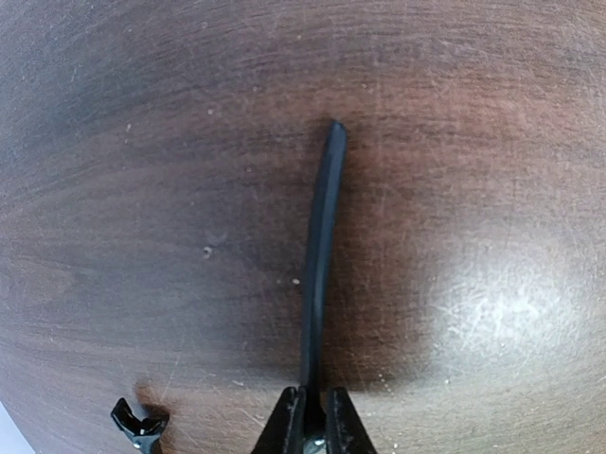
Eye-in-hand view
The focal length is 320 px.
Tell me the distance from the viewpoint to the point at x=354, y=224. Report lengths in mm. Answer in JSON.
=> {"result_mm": 85}
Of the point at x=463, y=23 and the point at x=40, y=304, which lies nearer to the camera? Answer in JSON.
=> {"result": "point at x=463, y=23"}
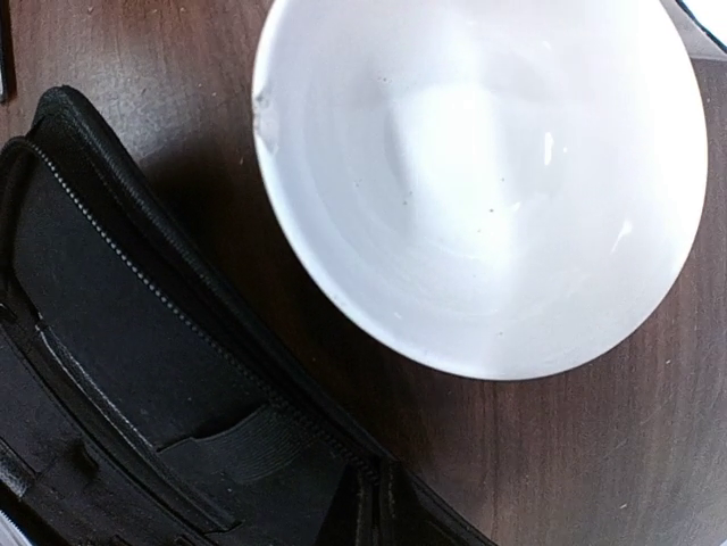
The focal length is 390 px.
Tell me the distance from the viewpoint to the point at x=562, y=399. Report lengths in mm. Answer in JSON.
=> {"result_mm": 158}
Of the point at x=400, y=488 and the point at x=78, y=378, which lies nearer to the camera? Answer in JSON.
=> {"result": "point at x=400, y=488"}
